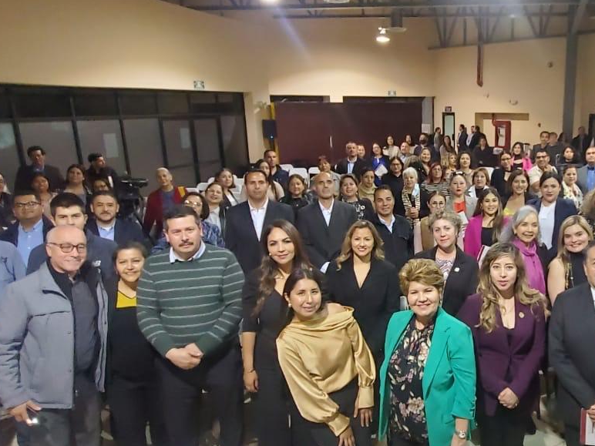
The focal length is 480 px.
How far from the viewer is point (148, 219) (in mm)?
5734

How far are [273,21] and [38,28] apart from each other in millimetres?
5620

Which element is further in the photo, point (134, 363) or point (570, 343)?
point (134, 363)

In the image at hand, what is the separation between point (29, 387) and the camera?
287 cm

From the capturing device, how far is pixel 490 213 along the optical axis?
3.76 meters

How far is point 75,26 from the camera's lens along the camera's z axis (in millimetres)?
8042

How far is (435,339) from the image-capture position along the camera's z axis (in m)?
2.11

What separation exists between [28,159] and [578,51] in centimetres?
1164

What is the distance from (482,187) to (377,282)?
2923 millimetres

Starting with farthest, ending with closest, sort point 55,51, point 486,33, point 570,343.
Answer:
1. point 486,33
2. point 55,51
3. point 570,343

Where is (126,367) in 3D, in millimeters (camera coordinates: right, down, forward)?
(-901, 819, 3047)

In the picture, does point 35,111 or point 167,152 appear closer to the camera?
point 35,111

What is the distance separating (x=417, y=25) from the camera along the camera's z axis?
46.9ft

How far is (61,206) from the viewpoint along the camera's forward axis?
3722mm

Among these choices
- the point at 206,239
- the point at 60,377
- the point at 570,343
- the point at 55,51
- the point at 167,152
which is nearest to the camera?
the point at 570,343

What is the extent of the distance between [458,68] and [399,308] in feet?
43.5

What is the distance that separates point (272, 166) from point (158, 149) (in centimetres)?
295

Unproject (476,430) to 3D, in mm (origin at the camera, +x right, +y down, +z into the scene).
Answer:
(1322, 1533, 3292)

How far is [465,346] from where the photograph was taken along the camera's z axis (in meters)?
2.09

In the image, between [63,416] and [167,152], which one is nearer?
[63,416]

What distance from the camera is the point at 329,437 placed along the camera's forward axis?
247 centimetres

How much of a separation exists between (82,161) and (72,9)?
7.55 ft

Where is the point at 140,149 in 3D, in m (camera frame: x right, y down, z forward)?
(-2.68, -1.34, 9.88)
